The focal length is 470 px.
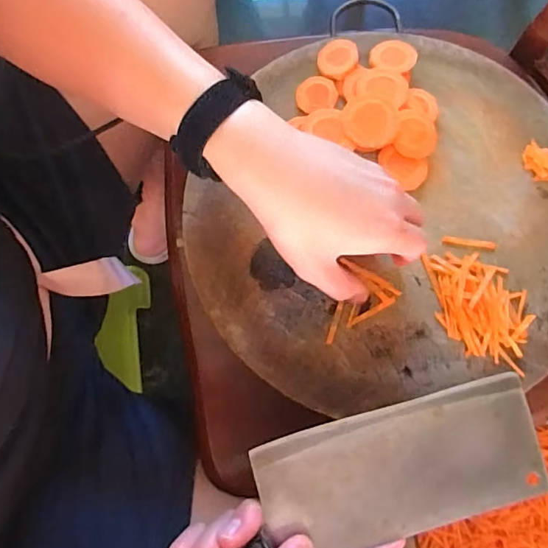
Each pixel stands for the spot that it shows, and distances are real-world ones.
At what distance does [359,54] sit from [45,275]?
0.331 metres

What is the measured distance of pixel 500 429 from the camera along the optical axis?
0.310 m

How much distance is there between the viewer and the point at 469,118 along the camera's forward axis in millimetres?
410

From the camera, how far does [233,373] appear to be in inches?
16.86

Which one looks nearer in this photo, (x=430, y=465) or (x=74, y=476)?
(x=430, y=465)

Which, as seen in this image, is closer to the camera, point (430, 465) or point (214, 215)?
point (430, 465)

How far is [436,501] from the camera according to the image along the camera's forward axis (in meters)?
0.308

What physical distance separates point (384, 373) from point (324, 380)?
0.153 ft

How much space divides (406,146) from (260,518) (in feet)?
0.976

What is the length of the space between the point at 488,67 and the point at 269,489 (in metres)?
0.399

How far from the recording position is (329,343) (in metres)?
0.371

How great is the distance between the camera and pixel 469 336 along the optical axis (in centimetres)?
36.3

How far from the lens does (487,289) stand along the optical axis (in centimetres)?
36.2

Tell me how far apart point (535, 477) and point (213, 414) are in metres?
0.244

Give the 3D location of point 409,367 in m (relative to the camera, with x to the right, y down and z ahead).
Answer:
(0.104, 0.070, 0.366)

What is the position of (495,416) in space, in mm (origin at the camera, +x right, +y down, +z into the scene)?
(144, 91, 310)

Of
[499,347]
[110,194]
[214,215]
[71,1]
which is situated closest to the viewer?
[71,1]

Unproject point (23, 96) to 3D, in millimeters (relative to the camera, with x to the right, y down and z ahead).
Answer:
(-234, -167, 431)

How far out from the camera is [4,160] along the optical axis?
417 millimetres

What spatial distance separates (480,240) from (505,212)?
0.118 feet

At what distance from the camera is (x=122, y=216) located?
1.667ft

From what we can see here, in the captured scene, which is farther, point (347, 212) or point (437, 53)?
point (437, 53)

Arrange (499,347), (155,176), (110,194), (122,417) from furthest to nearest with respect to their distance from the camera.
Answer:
1. (155,176)
2. (110,194)
3. (122,417)
4. (499,347)
